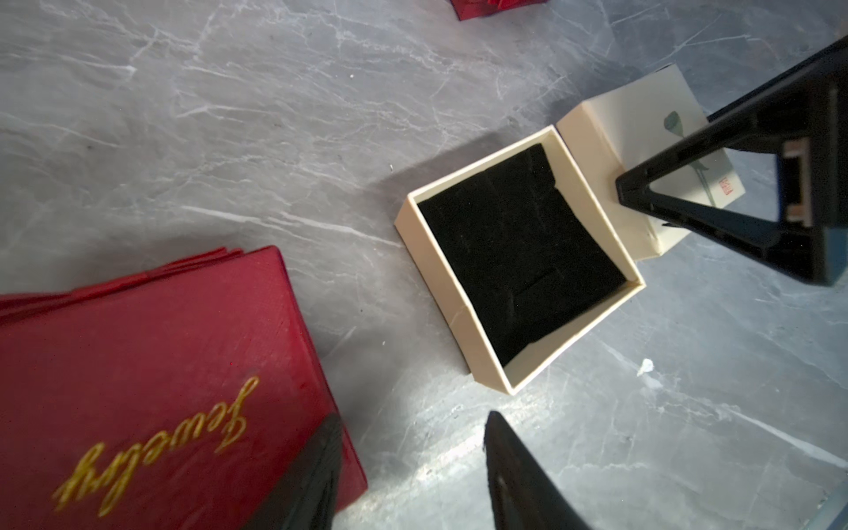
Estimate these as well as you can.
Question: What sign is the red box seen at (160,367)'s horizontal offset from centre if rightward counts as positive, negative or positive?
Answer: Negative.

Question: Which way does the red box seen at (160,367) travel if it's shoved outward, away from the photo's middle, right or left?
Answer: Left.

